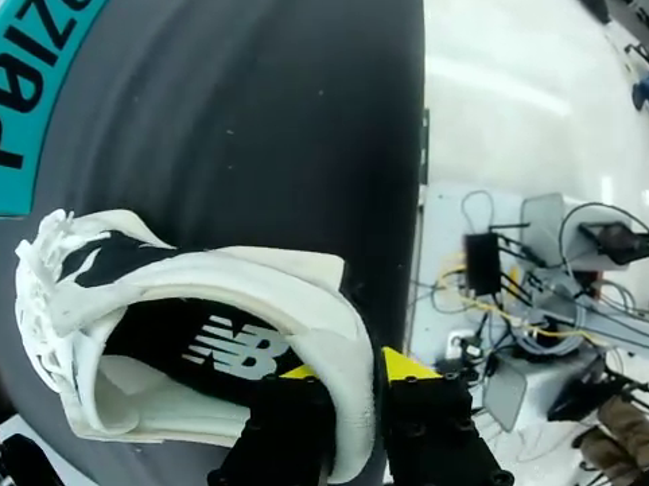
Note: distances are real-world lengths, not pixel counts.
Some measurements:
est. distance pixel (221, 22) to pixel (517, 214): 96 cm
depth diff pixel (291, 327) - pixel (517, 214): -70 cm
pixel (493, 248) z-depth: 78 cm
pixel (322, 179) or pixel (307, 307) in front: Pixel (307, 307)
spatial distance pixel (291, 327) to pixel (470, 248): 84 cm
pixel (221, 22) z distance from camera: 17 cm
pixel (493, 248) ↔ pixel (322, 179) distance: 81 cm
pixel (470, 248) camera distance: 79 cm
